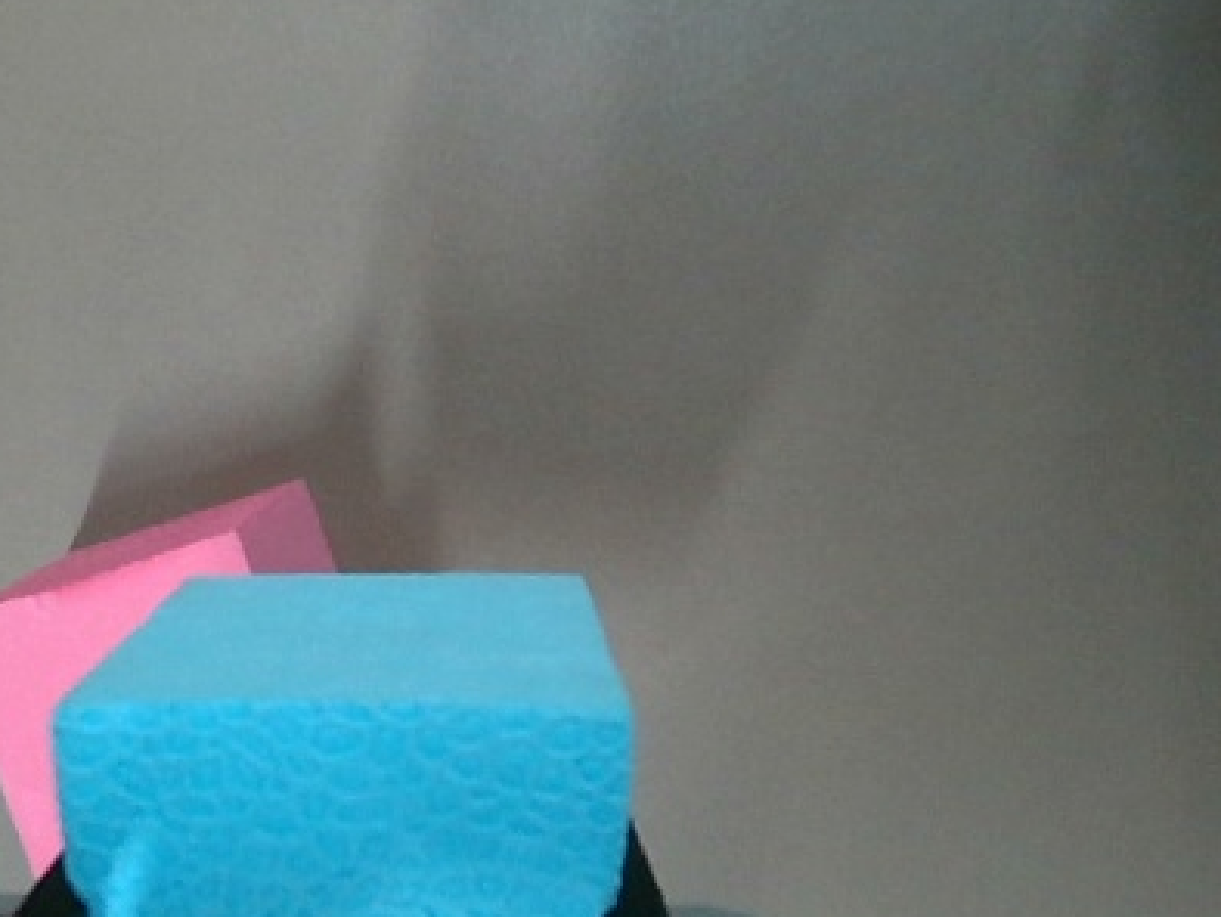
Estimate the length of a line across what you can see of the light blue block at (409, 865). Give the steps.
True size ≈ 5.5 cm
Endpoints: (69, 865), (621, 865)
Apparent size = 621 − 69 = 552 px
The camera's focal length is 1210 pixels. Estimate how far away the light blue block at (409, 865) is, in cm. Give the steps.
Distance from the camera = focal length × true size / apparent size = 1210 × 5.5 / 552 = 12.1 cm
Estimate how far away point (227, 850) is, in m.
0.119
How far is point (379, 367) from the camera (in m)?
0.269
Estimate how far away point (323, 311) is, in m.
0.269
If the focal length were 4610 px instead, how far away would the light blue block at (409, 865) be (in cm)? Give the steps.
Distance from the camera = focal length × true size / apparent size = 4610 × 5.5 / 552 = 45.9 cm
